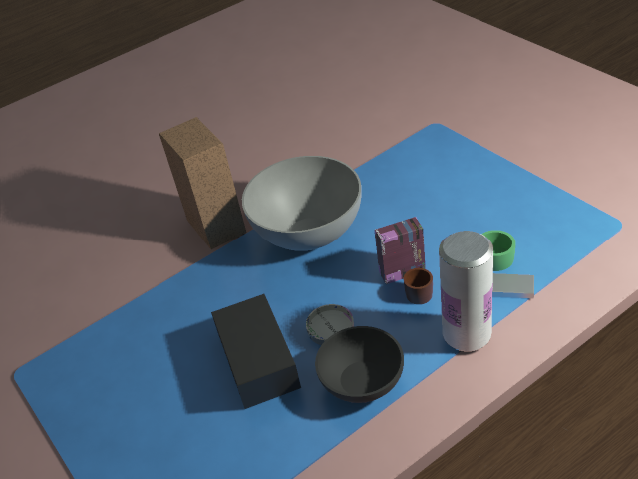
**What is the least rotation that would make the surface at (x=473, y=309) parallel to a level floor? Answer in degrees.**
90°

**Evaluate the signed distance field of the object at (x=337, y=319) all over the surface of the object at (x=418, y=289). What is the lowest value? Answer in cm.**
6.8 cm

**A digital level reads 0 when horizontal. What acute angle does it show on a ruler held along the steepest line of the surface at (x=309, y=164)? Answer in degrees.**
81°

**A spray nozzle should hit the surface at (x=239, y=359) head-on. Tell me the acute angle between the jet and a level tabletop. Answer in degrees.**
90°

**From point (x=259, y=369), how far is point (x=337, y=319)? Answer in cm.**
12.8 cm

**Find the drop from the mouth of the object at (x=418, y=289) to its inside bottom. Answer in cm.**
2.6 cm

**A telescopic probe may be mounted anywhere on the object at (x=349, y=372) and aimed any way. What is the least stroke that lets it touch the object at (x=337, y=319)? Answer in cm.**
1.6 cm

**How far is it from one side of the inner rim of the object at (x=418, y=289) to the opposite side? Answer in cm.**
2.8 cm

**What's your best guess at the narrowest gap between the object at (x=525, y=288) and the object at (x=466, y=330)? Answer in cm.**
3.3 cm

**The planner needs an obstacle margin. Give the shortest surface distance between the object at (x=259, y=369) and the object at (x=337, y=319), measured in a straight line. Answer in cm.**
3.1 cm

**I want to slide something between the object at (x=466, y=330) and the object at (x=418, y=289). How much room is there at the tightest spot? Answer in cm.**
3.7 cm

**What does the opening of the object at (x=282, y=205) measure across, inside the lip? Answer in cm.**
14.3 cm

